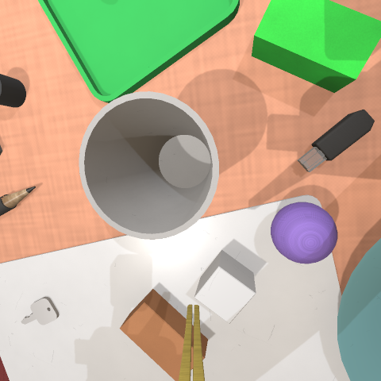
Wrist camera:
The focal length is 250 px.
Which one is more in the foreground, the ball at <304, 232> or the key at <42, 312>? the ball
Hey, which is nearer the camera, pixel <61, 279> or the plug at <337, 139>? the plug at <337, 139>
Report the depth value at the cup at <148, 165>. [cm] 19.1 cm
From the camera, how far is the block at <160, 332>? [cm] 20.8 cm
